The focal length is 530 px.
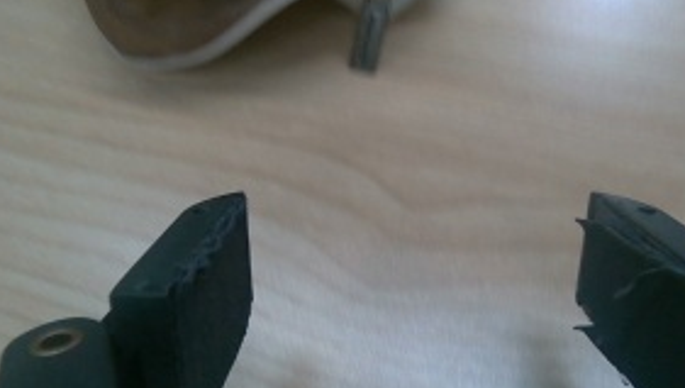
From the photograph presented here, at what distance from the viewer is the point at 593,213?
0.092 meters

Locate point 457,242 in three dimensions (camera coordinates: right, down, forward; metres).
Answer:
(0.030, 0.013, 0.138)

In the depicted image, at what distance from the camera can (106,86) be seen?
7.36 inches

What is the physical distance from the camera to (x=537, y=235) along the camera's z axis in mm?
137

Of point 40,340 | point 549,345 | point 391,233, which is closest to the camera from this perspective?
point 40,340

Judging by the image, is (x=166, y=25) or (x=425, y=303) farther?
(x=166, y=25)

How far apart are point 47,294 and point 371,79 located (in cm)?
11.3

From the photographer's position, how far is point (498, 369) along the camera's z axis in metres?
0.119

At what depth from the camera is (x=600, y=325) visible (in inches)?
3.52

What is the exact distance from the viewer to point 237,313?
90 millimetres

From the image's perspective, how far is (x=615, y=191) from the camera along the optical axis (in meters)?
0.141

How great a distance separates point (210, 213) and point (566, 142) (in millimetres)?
108

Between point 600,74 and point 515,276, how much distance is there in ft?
0.257

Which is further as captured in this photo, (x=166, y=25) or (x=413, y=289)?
(x=166, y=25)

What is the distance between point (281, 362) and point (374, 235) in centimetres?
4.0

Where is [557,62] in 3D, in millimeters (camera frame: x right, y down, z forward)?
(70, -43, 170)

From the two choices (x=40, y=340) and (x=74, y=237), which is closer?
(x=40, y=340)

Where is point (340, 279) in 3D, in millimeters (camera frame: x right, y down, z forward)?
(0, 22, 136)

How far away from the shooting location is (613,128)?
0.500 ft

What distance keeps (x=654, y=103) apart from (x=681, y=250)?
10.1 cm

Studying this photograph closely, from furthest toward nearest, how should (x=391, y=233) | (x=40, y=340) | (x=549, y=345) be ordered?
(x=391, y=233), (x=549, y=345), (x=40, y=340)

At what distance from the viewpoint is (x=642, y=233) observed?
0.264 ft

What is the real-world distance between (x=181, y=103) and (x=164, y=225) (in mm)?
47
